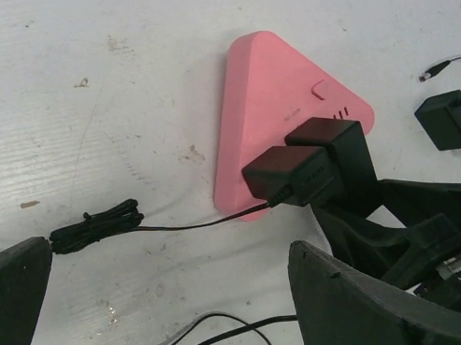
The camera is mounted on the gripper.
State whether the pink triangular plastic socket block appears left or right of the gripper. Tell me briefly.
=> Hmm, right.
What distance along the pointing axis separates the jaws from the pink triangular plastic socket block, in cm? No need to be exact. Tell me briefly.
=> About 16 centimeters along the axis.
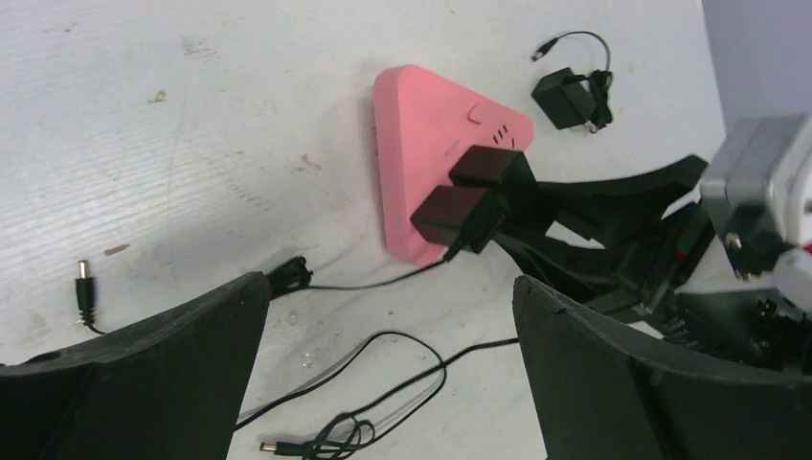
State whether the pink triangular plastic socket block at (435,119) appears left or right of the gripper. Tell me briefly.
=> Hmm, right.
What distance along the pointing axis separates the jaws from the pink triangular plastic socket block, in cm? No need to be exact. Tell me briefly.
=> About 15 centimeters along the axis.
